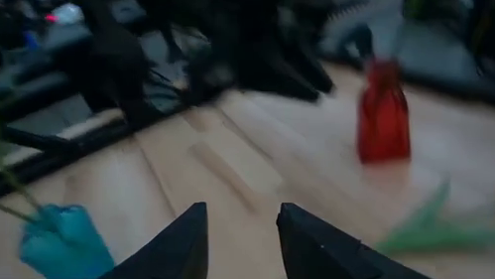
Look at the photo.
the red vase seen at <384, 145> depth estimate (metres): 0.353
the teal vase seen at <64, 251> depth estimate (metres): 0.299
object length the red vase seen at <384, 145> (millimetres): 108
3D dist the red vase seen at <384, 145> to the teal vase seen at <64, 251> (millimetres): 345
